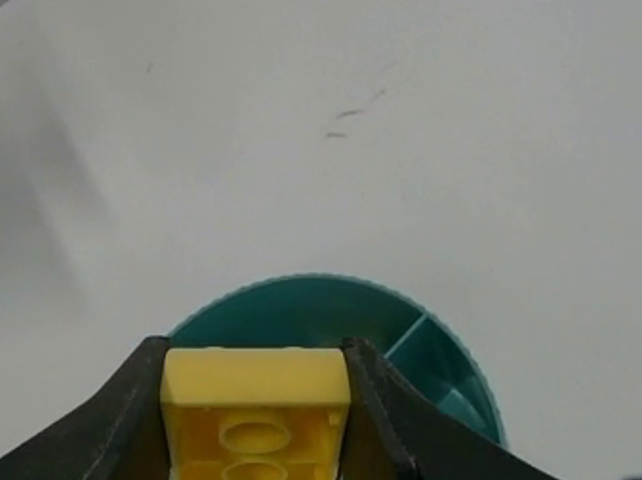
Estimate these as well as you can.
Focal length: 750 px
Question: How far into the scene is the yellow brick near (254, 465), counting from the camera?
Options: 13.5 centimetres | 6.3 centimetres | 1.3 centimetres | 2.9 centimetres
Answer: 13.5 centimetres

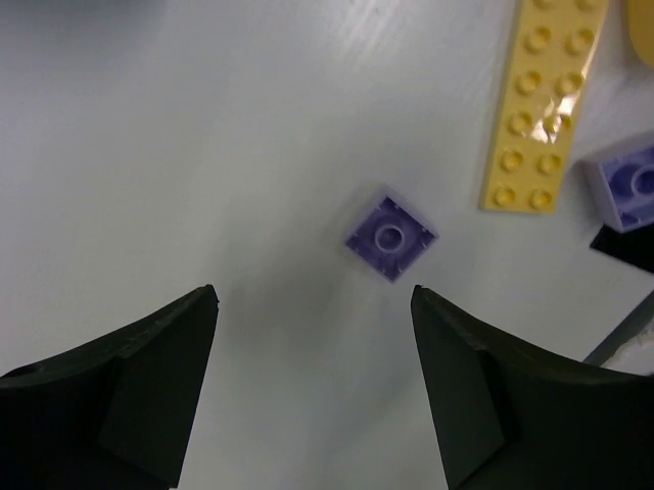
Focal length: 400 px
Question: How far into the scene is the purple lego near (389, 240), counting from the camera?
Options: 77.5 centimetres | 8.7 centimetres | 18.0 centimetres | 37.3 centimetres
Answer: 18.0 centimetres

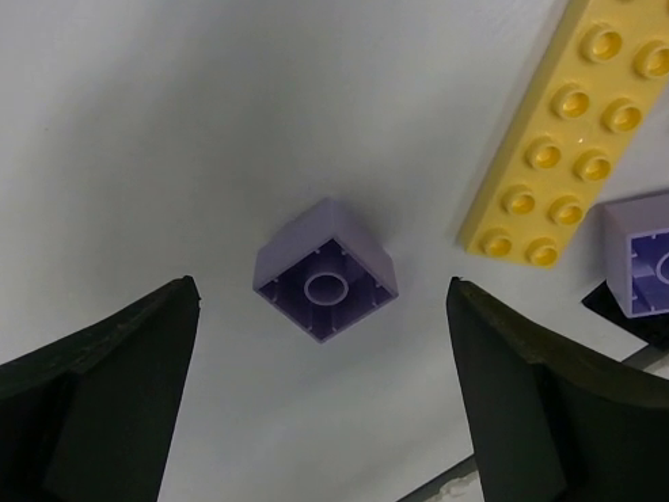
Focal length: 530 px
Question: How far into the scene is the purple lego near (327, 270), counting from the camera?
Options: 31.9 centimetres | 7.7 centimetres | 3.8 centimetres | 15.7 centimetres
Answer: 15.7 centimetres

